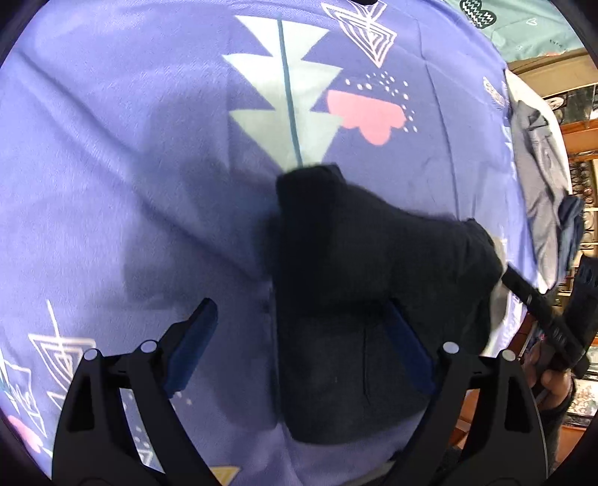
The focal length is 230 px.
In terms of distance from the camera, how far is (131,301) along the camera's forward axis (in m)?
0.110

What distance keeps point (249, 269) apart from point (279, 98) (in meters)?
0.120

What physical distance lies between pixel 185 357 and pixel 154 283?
0.060m

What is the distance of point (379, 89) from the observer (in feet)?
0.579

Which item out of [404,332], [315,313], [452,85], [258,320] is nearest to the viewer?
[404,332]

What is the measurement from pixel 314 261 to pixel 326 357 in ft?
0.174

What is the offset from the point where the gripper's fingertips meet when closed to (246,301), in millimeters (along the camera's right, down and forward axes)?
(-32, 4, 6)

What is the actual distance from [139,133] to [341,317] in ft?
0.526

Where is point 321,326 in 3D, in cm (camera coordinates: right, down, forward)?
(1.1, 4.4, 10.9)

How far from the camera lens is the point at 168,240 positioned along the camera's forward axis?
12.0 centimetres

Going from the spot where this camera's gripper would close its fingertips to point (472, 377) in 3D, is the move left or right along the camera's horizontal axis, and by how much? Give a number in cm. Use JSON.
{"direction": "right", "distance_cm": 5.8}

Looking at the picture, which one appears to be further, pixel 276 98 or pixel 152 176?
pixel 276 98

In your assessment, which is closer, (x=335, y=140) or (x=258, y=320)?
(x=258, y=320)

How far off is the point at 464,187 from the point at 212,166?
0.940 feet

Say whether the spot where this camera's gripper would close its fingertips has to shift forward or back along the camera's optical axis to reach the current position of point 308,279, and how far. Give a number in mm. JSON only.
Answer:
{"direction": "back", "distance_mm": 26}

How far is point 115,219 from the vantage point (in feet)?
0.347

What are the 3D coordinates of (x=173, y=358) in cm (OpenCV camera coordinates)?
(-4.7, 4.5, 6.9)

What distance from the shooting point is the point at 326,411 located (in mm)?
110

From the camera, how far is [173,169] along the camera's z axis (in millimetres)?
118

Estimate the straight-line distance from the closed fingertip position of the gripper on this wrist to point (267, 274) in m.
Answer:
0.025

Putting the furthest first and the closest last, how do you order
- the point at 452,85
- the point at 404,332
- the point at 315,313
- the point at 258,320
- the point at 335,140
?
1. the point at 452,85
2. the point at 335,140
3. the point at 258,320
4. the point at 315,313
5. the point at 404,332

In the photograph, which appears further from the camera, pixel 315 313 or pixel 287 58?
pixel 287 58

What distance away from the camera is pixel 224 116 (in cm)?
12.8

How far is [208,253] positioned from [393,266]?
104mm

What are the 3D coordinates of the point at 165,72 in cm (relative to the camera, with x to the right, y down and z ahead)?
(-9.1, -11.4, 10.7)

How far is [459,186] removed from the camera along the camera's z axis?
0.228 metres

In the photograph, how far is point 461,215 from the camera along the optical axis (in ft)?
0.752
